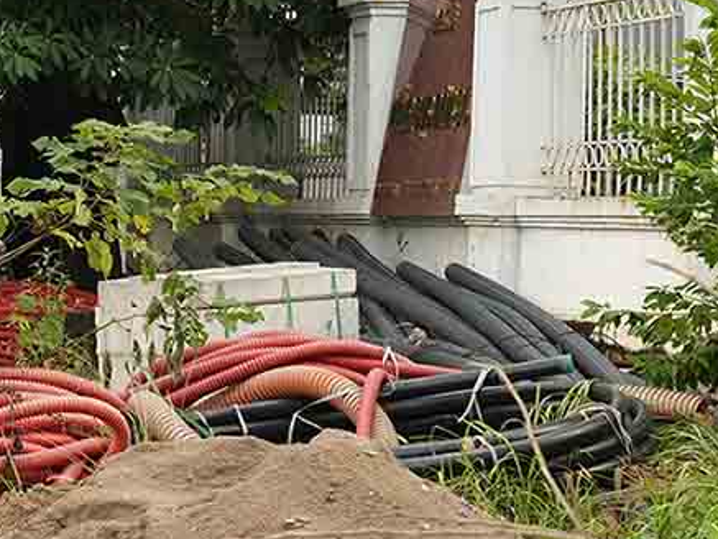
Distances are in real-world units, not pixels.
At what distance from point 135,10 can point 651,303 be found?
613 cm

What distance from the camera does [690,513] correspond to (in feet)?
26.8

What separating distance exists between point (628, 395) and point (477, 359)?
1.27m

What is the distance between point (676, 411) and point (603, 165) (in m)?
3.21

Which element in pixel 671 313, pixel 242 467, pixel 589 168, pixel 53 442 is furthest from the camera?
pixel 589 168

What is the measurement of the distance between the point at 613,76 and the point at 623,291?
139 cm

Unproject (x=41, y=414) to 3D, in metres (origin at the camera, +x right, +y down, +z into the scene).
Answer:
(-1.40, 0.64, 9.01)

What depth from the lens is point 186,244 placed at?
1781 centimetres

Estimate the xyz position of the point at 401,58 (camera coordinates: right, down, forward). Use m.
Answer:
(0.32, -1.60, 15.69)

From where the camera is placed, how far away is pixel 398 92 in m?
15.6

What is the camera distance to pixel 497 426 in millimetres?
9344

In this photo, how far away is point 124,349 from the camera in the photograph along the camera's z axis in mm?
10853

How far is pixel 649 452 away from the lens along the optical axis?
9.38 m

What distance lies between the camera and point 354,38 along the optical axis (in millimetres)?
15943

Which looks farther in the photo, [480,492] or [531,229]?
[531,229]

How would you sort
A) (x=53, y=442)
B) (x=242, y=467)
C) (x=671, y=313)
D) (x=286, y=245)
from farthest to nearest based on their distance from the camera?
(x=286, y=245) → (x=671, y=313) → (x=53, y=442) → (x=242, y=467)

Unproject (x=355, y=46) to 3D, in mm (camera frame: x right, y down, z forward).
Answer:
(-27, -1714, 15902)

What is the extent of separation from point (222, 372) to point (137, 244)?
0.76 meters

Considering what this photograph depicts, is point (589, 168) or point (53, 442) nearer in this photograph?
point (53, 442)

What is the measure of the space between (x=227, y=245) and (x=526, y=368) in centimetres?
665

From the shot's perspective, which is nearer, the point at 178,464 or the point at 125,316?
the point at 178,464

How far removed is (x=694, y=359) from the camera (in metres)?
10.4

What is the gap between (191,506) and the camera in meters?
6.89
